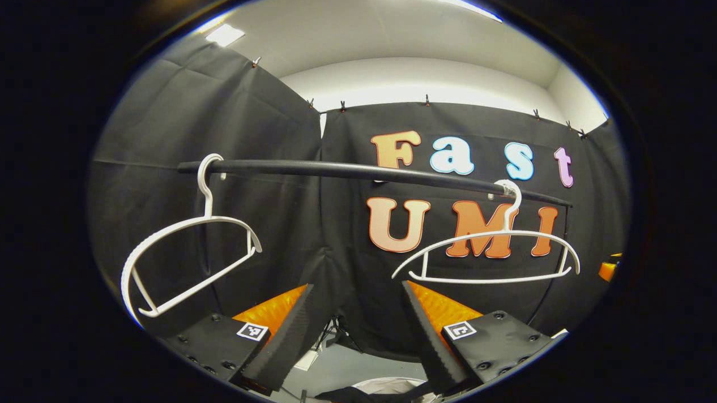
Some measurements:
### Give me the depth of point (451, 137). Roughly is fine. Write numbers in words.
eighty-four centimetres

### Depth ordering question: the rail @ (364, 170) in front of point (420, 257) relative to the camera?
yes

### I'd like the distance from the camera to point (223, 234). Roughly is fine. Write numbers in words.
fifty-two centimetres

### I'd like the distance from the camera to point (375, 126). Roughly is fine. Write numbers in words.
one hundred five centimetres

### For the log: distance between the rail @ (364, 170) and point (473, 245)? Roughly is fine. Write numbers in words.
eighty-three centimetres

